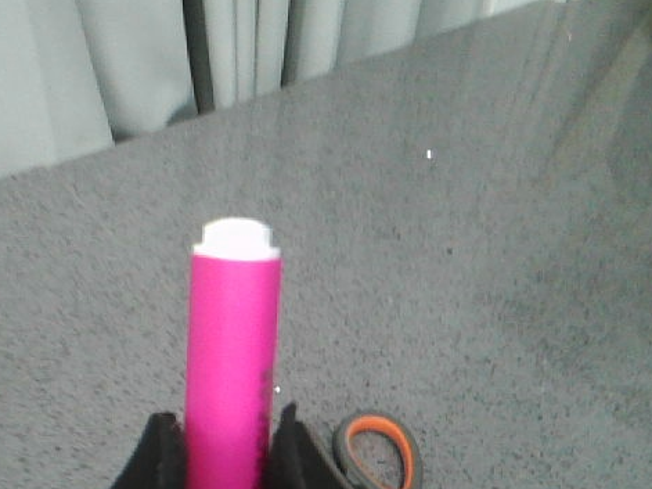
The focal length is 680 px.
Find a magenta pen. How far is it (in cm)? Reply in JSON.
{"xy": [236, 261], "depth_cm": 9.7}
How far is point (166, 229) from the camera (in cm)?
47.1
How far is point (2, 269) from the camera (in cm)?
43.4
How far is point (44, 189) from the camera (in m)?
0.499
